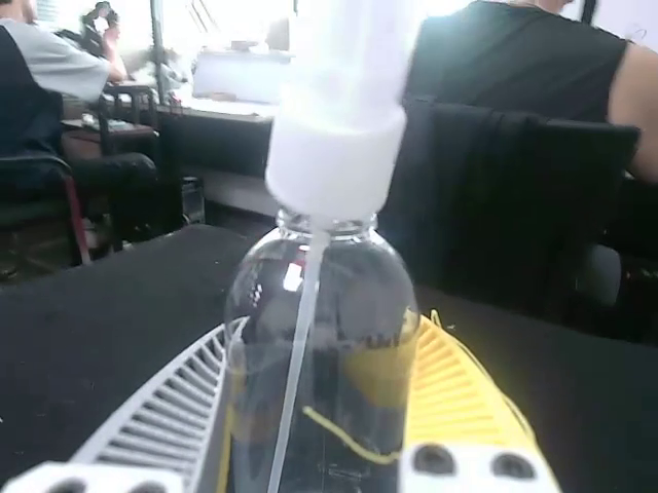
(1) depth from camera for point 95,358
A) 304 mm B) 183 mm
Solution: A
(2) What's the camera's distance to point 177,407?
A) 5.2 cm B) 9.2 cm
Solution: B
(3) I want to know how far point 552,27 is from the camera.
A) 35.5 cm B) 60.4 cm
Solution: B
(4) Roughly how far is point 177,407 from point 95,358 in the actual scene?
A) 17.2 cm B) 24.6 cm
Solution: B
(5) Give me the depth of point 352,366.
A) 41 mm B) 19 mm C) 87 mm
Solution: C
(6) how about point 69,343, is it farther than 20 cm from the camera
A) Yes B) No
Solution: A
